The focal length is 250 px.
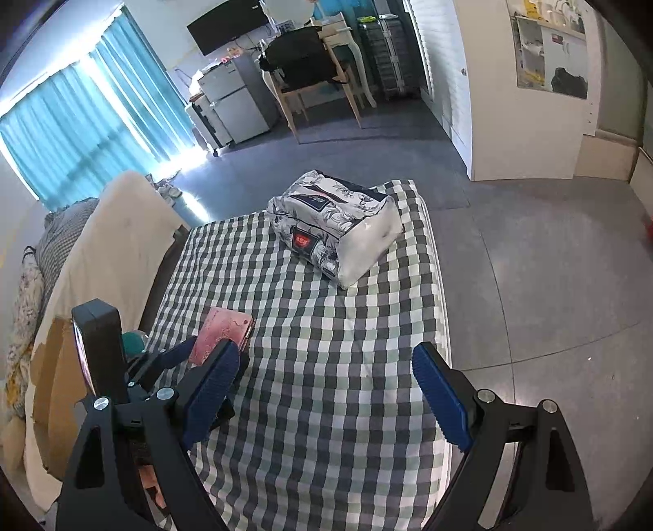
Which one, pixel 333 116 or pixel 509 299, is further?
pixel 333 116

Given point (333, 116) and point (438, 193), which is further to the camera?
point (333, 116)

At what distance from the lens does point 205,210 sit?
153.1cm

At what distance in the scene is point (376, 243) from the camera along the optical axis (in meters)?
0.205

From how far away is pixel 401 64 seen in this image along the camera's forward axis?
1282 mm

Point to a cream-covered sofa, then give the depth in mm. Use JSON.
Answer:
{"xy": [110, 245], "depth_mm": 894}

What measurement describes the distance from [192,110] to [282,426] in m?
2.521

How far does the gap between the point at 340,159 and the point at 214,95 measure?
141.6 centimetres

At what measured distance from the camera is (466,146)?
0.855 metres

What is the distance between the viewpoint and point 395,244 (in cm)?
22.4

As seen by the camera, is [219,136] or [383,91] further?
[219,136]

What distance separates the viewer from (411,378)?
0.517 feet

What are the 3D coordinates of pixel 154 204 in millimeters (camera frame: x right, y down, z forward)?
(-984, -399, 1151)

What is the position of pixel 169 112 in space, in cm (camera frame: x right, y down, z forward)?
(-183.2, -188.9, 206.6)

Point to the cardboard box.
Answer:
(53,392)

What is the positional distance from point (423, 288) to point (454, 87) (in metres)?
1.098

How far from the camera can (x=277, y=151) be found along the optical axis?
64.26 inches

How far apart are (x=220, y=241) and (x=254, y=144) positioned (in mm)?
1994

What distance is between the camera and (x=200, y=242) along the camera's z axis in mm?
343
